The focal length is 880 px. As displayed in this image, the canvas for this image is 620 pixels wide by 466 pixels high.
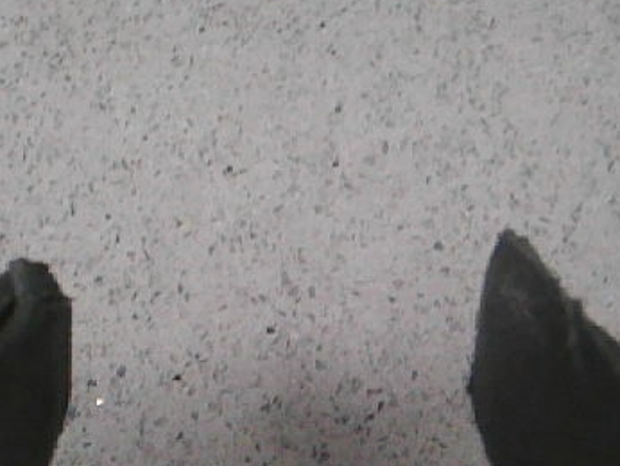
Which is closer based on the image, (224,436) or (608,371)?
(608,371)

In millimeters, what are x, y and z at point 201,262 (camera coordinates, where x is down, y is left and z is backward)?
(9, 32, -262)

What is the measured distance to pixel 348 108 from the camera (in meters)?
0.282

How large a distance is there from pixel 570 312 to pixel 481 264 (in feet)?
0.538

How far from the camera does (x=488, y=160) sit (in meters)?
0.275

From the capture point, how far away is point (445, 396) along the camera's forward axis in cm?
24.8

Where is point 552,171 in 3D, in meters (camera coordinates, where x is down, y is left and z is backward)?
(-0.019, -0.075, -0.274)

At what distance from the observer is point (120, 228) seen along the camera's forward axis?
266 mm

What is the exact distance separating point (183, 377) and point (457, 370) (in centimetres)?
7.6

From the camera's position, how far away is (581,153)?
276mm

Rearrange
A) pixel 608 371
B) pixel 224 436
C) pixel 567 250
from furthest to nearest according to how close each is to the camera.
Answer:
pixel 567 250, pixel 224 436, pixel 608 371

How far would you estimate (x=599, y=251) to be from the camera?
26.4 cm

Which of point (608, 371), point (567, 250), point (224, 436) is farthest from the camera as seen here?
point (567, 250)

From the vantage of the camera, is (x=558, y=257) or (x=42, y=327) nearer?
(x=42, y=327)

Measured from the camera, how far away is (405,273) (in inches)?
10.27

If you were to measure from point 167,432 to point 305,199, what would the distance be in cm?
7.8

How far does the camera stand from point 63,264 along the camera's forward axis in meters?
0.262

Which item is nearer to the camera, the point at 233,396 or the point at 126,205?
the point at 233,396

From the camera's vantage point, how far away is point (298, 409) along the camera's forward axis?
9.70 inches

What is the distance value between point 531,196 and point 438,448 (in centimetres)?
8.1

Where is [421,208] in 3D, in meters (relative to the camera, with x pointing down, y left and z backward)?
(-0.007, -0.034, -0.269)

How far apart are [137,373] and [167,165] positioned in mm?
65
